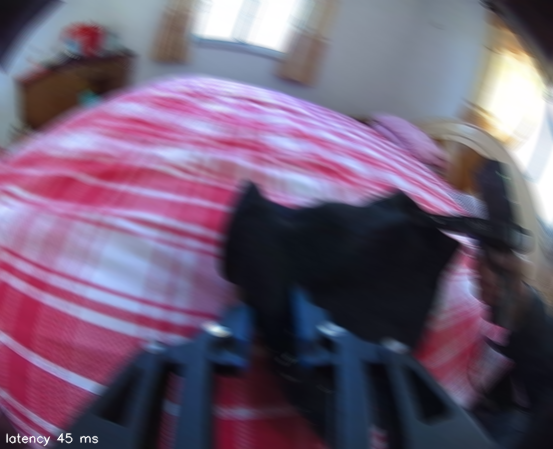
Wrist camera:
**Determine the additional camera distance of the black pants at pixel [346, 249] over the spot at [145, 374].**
9.0 cm

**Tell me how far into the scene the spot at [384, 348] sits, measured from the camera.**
6.4 cm

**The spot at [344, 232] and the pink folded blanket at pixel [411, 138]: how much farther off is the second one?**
91.3 cm

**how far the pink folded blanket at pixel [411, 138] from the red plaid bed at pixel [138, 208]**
151.3 cm

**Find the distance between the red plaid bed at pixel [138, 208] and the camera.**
14.7 cm

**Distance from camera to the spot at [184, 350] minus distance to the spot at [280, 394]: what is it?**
-3.7 cm

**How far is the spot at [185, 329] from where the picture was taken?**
10.5 cm

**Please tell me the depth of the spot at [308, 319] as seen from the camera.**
8.5 cm

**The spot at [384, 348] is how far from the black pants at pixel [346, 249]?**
8.3 cm

